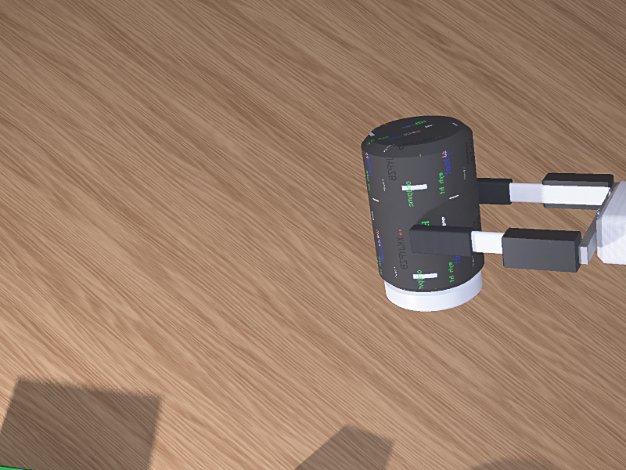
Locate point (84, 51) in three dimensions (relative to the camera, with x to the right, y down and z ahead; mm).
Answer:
(-246, -198, 1030)

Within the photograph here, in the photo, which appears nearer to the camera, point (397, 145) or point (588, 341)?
point (397, 145)

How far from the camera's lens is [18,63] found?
1.027 m

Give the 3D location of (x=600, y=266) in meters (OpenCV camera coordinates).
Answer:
(0.289, 0.032, 0.958)

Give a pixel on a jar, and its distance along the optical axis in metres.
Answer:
(422, 192), 0.626 metres

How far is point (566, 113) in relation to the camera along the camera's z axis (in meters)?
1.003

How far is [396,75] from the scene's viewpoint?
101.7 centimetres

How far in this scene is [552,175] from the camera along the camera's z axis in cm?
67.2

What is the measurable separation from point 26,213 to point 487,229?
18.63 inches

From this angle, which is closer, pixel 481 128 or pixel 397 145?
pixel 397 145

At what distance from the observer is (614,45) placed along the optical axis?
1.023 metres

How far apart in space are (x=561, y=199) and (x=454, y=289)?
0.321 feet

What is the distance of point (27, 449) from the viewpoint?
0.917m

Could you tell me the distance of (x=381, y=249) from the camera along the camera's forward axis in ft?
2.182

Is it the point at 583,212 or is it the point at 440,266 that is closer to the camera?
the point at 440,266

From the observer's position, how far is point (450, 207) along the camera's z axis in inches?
24.95

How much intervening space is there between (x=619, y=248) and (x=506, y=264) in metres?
0.068

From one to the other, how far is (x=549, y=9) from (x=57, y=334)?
622mm
